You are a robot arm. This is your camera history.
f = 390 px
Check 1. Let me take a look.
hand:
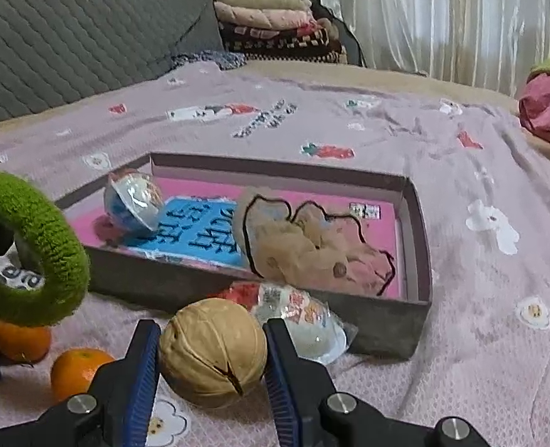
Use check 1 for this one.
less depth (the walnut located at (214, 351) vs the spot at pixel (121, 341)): walnut located at (214, 351)
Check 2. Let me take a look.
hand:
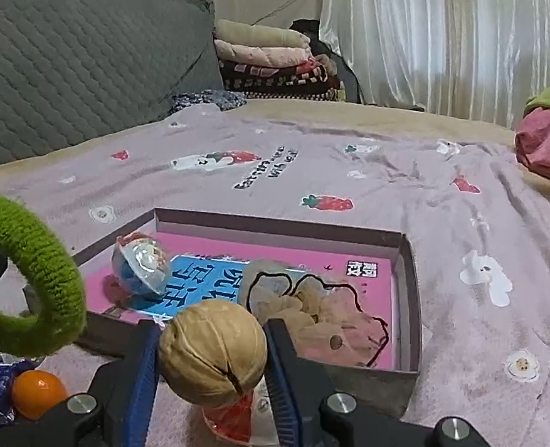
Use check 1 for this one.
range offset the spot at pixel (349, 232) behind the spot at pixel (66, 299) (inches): 5
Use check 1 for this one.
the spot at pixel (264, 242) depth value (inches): 9
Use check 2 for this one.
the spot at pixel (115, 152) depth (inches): 31
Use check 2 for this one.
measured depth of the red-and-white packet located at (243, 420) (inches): 7
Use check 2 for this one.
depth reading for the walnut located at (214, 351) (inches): 4
